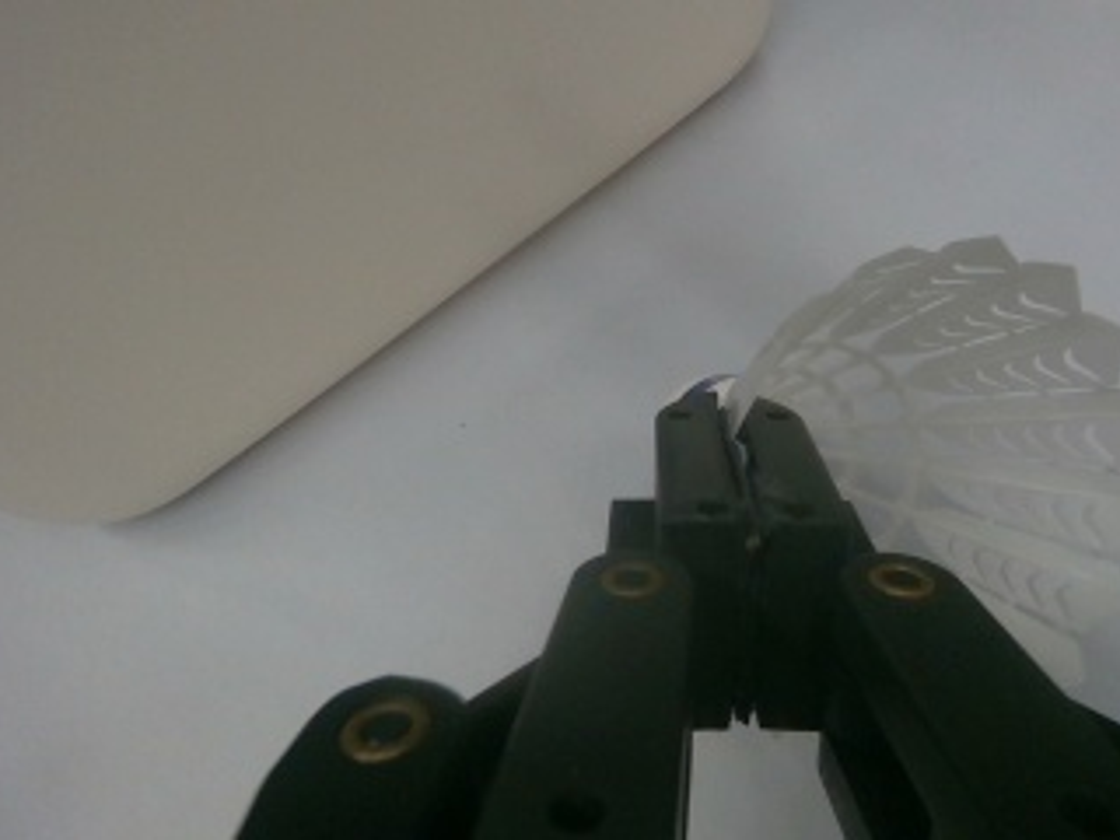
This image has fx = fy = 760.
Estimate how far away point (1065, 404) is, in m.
0.156
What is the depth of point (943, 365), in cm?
16.0
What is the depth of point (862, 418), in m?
0.161
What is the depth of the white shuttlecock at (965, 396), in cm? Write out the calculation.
Actual span ≈ 8.3 cm
Edges: (855, 277), (1117, 559)
Span in the image = √((1117 − 855)² + (559 − 277)²) = 385 px
Distance = focal length × actual span / span in the image = 760 × 8.3 / 385 = 16.4 cm
